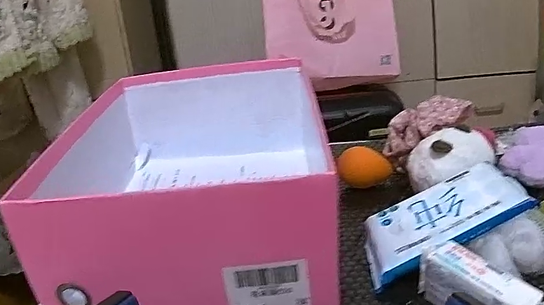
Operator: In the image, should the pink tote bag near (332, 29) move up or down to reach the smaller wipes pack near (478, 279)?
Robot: down
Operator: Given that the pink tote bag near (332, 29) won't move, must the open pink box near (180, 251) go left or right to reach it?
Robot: right
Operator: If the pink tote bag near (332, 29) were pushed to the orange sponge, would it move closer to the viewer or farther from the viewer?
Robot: closer
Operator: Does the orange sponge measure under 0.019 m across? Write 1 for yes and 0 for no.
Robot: 0
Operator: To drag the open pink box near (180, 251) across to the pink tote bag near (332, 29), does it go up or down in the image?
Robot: up
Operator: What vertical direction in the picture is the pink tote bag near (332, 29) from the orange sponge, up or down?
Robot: up
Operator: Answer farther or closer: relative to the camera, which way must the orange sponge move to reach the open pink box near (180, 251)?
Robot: closer
